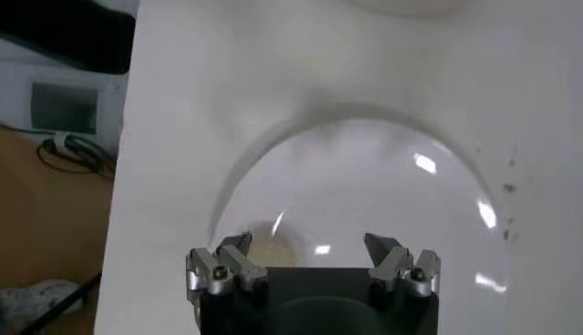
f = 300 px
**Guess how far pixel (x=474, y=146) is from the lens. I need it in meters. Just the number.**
0.351

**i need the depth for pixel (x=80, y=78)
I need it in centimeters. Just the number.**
78.2

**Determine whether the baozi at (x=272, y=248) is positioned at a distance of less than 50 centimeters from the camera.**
yes

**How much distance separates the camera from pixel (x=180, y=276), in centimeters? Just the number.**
31.8

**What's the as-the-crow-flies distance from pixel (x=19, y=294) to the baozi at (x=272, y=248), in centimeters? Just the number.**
109.6

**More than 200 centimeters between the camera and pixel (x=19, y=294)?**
no

